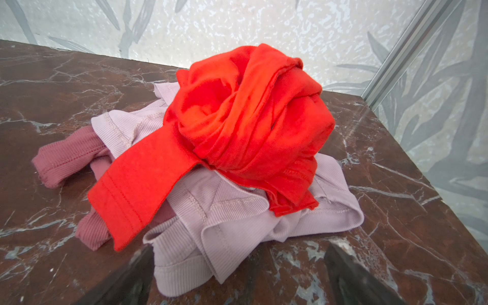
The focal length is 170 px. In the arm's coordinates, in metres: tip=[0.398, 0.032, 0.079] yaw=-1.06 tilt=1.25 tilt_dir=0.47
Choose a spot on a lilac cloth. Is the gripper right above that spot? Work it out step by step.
Lilac cloth: at (238, 218)
Where the gripper would land: (229, 270)
Gap right in the picture ≈ 0.004 m
Gap up in the picture ≈ 0.028 m
Picture right, in the arm's axes = (cos(yaw), sin(yaw)) = (cos(-1.06), sin(-1.06)) = (0.489, -0.872)
Picture up, in the arm's axes = (-sin(yaw), cos(yaw)) = (0.872, 0.489)
Move = gap right × picture right + gap up × picture up = 0.004 × (0.489, -0.872) + 0.028 × (0.872, 0.489) = (0.026, 0.010) m
New position = tip + move = (0.398, 0.032) + (0.026, 0.010) = (0.424, 0.042) m
Length of the move = √(0.026² + 0.010²) = 0.028 m
Lined up (within 0.02 m)? 0.028 ≥ 0.02, so no
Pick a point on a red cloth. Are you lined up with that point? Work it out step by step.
Red cloth: at (238, 119)
Where the gripper would land: (229, 270)
Gap right in the picture ≈ -0.003 m
Gap up in the picture ≈ 0.065 m
Picture right, in the arm's axes = (cos(yaw), sin(yaw)) = (cos(-1.06), sin(-1.06)) = (0.489, -0.872)
Picture up, in the arm's axes = (-sin(yaw), cos(yaw)) = (0.872, 0.489)
Move = gap right × picture right + gap up × picture up = -0.003 × (0.489, -0.872) + 0.065 × (0.872, 0.489) = (0.055, 0.034) m
New position = tip + move = (0.398, 0.032) + (0.055, 0.034) = (0.453, 0.066) m
Length of the move = √(0.055² + 0.034²) = 0.065 m
Lined up (within 0.02 m)? 0.065 ≥ 0.02, so no
